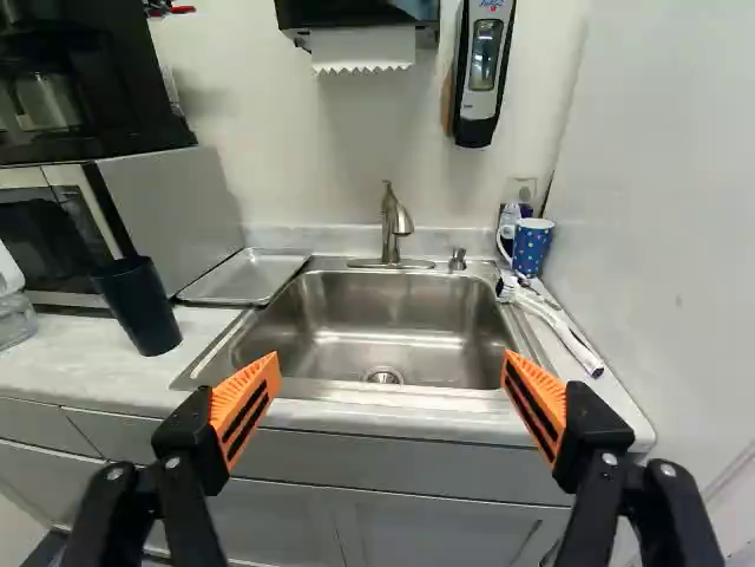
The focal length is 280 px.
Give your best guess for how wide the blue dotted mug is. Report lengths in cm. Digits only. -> 7.8
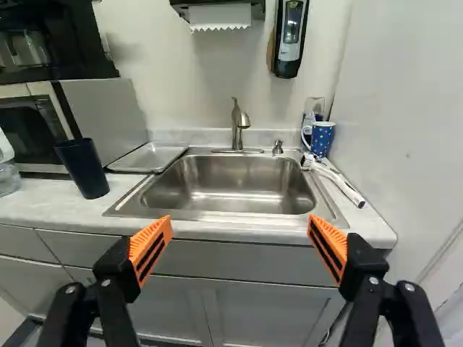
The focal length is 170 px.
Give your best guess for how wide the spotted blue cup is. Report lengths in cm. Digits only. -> 8.0
